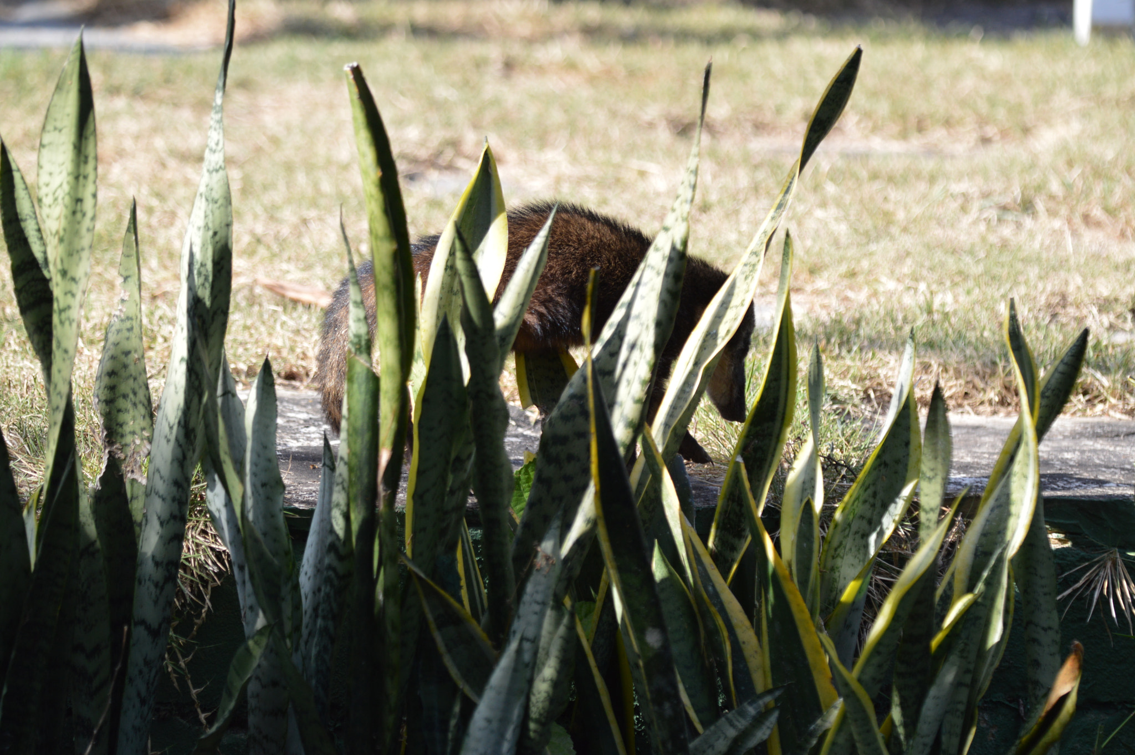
the sansevieria leaf at pixel (x=614, y=377) distance from lens:
1.2 meters
